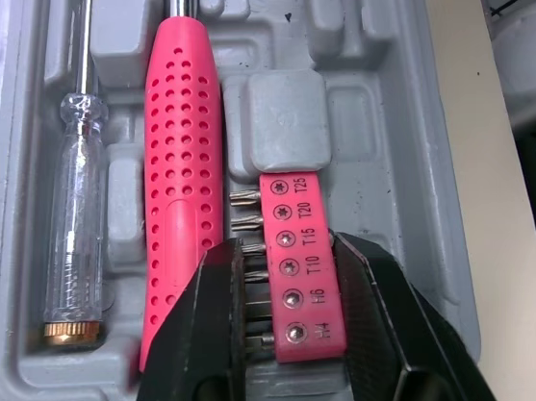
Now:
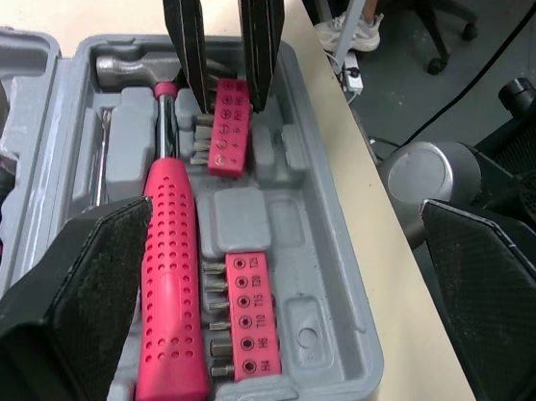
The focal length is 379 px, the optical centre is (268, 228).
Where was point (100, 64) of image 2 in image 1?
out of view
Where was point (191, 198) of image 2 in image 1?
[214, 83]
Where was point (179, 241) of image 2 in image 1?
[196, 152]
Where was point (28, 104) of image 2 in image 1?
out of view
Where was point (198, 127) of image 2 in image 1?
out of view
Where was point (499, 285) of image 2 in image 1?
on the gripper
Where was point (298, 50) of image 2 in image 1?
out of view
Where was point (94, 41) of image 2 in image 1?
out of view
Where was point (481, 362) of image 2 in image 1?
on the gripper
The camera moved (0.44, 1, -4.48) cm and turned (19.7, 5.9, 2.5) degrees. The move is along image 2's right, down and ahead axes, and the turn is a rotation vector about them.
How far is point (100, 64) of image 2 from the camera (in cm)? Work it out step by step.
Match in image 1: out of view, so can't triangulate
Depth by eye ≈ 19.1 cm
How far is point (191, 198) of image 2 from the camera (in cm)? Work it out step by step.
Match in image 1: (214, 83)
Lens distortion: small
Corrected for the turn = (214, 83) rotated by (-19.7, -5.9, -2.5) degrees = (175, 222)
Shift in y = 222 - 198 = 24 px
Pixels from centre = 222 - 228 = -6 px
Depth = (focal length · move down - pixels from centre · move ahead) / shift = (379 · 1 - (-6) · (-4.48)) / 24 = (379 - 26.88) / 24 = 352.12 / 24 = 14.7 cm
